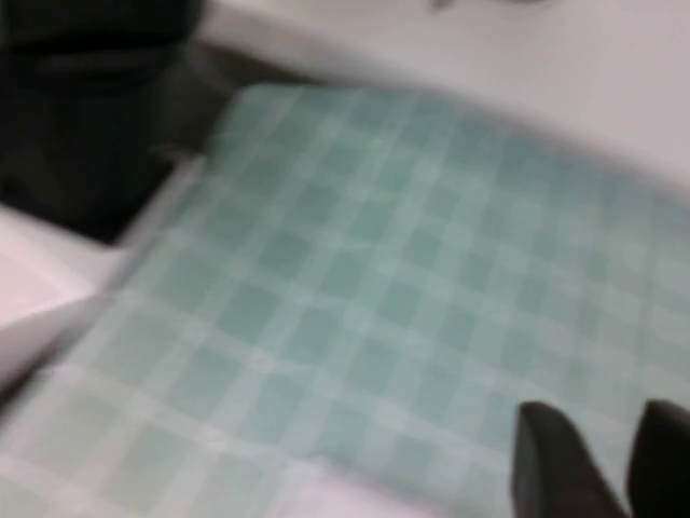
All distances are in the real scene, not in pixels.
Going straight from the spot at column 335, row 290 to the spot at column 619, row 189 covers 27.1 cm.
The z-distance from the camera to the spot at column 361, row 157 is 46.2 cm.
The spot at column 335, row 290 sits 37.9 cm from the camera.
